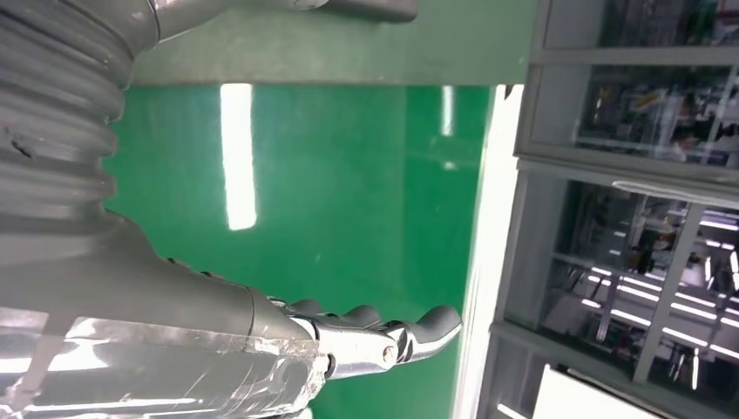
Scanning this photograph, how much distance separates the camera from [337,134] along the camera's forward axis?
351 millimetres

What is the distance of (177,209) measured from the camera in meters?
0.26

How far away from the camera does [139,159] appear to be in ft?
0.77

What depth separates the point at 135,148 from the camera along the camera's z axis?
0.753 feet

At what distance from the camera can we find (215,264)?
0.964 ft

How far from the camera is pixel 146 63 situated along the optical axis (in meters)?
0.20

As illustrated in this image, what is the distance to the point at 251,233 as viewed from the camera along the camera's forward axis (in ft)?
1.02

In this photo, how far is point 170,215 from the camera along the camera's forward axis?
25.7 centimetres

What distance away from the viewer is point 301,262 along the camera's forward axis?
36.6 centimetres
